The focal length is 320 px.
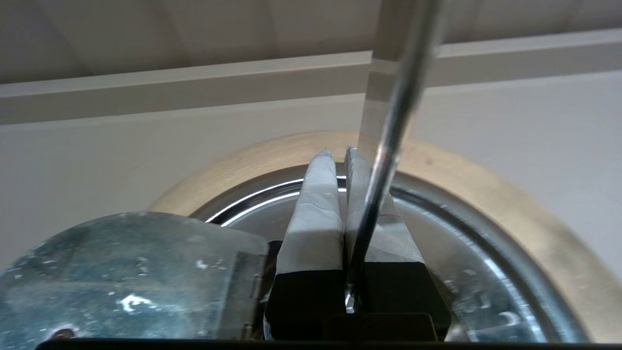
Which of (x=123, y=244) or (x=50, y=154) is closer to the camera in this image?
(x=123, y=244)

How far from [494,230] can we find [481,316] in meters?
0.049

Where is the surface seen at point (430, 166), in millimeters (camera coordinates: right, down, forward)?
(79, -9, 209)

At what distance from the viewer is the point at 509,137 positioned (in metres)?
0.231

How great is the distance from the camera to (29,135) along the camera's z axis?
26.9cm

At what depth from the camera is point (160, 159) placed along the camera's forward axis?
0.799 feet

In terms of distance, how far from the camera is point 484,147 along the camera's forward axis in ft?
0.748

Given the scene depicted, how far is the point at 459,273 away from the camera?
0.568ft

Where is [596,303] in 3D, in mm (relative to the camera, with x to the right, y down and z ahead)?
(145, 63, 159)

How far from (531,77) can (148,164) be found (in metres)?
0.316

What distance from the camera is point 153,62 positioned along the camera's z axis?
261mm

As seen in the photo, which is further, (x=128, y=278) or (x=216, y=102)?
(x=216, y=102)

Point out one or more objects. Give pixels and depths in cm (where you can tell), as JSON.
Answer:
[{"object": "steel ladle handle", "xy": [388, 146]}, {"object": "lid", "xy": [461, 262], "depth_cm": 17.6}]

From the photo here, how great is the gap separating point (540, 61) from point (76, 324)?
0.343 m

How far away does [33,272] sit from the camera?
140 millimetres

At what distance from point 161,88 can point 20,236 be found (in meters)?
0.143

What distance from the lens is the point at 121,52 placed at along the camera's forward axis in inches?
9.95
